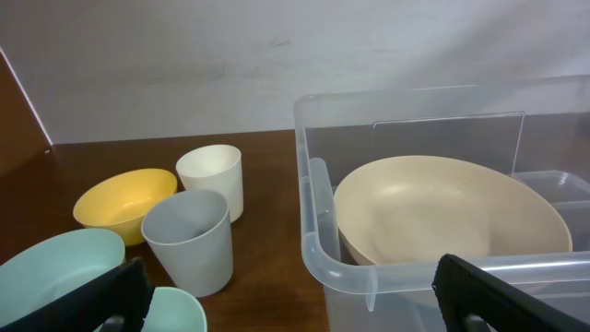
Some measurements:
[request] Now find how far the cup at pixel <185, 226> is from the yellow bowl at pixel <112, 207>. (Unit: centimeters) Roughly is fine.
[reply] ~17cm.
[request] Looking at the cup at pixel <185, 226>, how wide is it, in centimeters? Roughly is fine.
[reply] ~7cm.
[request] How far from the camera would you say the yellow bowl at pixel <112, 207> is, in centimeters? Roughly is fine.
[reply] ~40cm.
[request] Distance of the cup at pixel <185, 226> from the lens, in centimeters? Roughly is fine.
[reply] ~30cm.
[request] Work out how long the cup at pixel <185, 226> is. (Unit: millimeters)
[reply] ~100mm.
